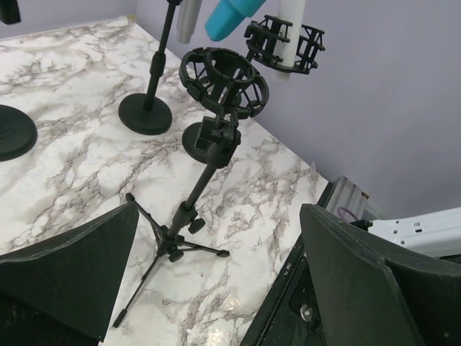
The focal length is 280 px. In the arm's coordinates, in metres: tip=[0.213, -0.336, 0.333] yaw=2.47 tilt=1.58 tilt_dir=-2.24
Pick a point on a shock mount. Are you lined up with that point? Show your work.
Shock mount: pixel (223, 78)
Spot straight below the gripper: (134, 332)
Gap right in the picture ≈ 0.003 m
Gap up in the picture ≈ 0.155 m
Picture right, in the arm's axes = (cos(yaw), sin(yaw)) = (cos(2.47), sin(2.47)) = (-0.783, 0.622)
Picture up, in the arm's axes = (-sin(yaw), cos(yaw)) = (-0.622, -0.783)
Move = gap right · picture right + gap up · picture up = 0.003 · (-0.783, 0.622) + 0.155 · (-0.622, -0.783) = (-0.099, -0.119) m
Target = tip + move = (0.213, -0.336) + (-0.099, -0.119) = (0.114, -0.455) m
Distance to move = √((-0.099)² + (-0.119)²) = 0.155 m
Lined up (within 0.02 m)? 0.155 ≥ 0.02, so no
